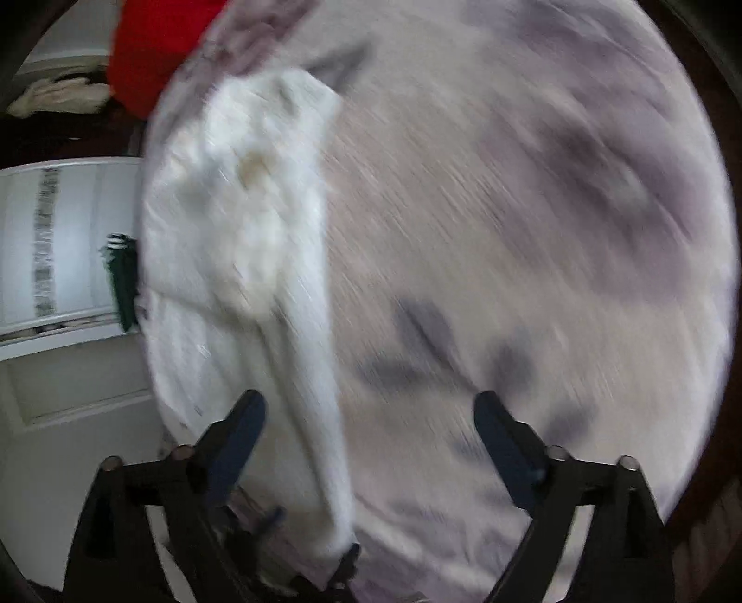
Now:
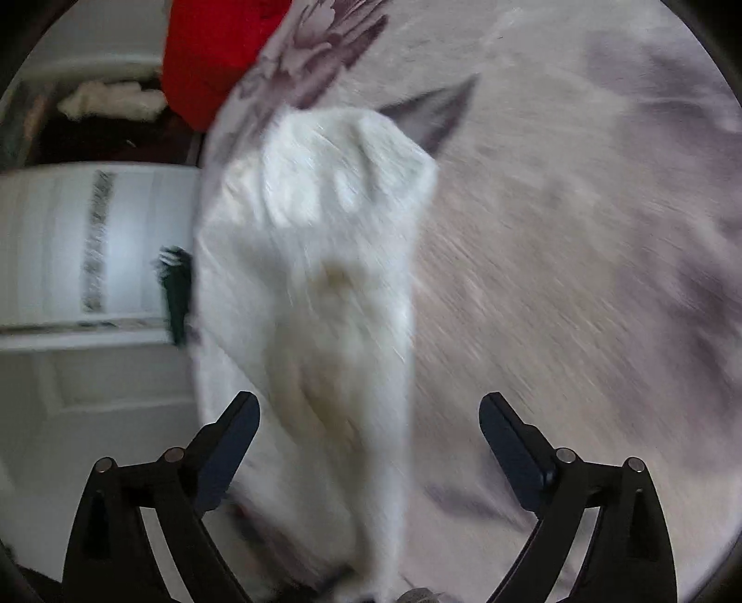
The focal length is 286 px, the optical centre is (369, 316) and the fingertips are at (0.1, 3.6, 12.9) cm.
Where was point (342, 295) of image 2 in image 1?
[264, 186]
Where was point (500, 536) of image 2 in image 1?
[433, 403]
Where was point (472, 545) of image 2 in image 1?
[412, 425]
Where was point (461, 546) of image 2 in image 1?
[402, 430]
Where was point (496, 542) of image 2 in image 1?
[432, 412]
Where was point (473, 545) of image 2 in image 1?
[413, 424]
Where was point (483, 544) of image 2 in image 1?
[423, 419]
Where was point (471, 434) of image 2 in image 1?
[379, 293]
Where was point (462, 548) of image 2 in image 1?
[404, 433]
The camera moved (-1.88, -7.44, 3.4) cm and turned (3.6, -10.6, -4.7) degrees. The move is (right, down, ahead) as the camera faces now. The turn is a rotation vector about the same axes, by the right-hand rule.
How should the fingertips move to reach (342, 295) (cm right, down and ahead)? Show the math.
Match in image 1: (264, 186)
Lens distortion: too large to triangulate
Depth by eye ≈ 22.6 cm
Right of the camera = (x - centre x) * depth / focal length = (342 - 369) * 22.6 / 286 = -2.1 cm
Down from the camera = (y - centre y) * depth / focal length = (295 - 316) * 22.6 / 286 = -1.7 cm
Offset = (right, down, depth) - fingertips = (-2.1, -1.7, 22.6) - (0.1, 3.6, 12.9) = (-2.2, -5.3, 9.7) cm
Is that point where the fingertips would close? no
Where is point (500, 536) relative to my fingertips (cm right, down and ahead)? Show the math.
Match in image 1: (433, 403)
Lens distortion: too large to triangulate
Depth by eye ≈ 13.5 cm
Right of the camera ≈ 8.9 cm
Down from the camera ≈ 15.0 cm
Offset = (right, down, depth) - fingertips = (8.9, 15.0, 13.5) - (0.1, 3.6, 12.9) = (8.8, 11.4, 0.6) cm
Is that point where the fingertips would close? no
